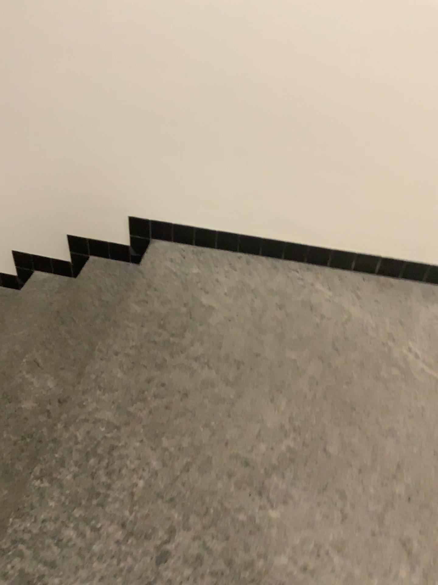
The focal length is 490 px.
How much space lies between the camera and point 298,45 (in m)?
1.57

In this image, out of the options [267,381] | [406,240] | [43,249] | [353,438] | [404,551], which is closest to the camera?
[404,551]

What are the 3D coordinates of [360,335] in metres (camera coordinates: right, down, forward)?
(0.53, 0.18, 1.80)

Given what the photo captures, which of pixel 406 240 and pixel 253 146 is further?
pixel 406 240

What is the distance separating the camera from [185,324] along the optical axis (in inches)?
70.6

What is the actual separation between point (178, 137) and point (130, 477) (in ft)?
3.96

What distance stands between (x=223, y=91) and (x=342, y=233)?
729mm

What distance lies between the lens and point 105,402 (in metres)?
1.52

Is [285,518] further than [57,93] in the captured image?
No

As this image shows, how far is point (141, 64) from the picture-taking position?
169cm

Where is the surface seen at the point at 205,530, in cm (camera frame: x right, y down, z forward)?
(-3, 62, 124)

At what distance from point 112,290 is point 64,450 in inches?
34.1

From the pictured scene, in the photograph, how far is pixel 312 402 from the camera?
1558mm

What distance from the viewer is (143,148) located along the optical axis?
1.90 metres

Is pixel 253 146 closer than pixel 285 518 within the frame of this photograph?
No

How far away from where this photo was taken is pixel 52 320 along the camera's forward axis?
201 centimetres

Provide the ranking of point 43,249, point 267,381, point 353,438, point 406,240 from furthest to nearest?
point 43,249 → point 406,240 → point 267,381 → point 353,438

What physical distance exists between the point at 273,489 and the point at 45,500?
2.00 ft

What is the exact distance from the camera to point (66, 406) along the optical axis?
159cm

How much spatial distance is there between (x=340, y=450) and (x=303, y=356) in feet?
1.21

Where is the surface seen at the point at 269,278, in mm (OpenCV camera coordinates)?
(212, -31, 2016)

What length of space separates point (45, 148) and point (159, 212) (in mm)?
525

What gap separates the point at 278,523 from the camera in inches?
49.5
